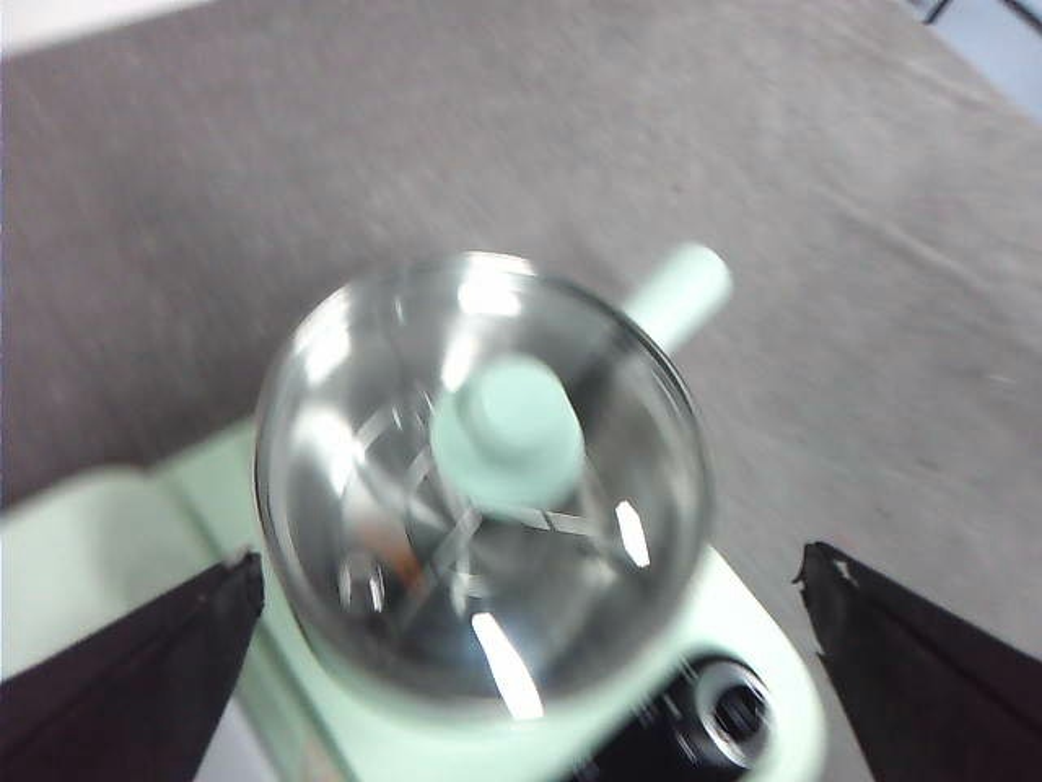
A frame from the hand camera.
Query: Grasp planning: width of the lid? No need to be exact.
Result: 16 cm, roughly.
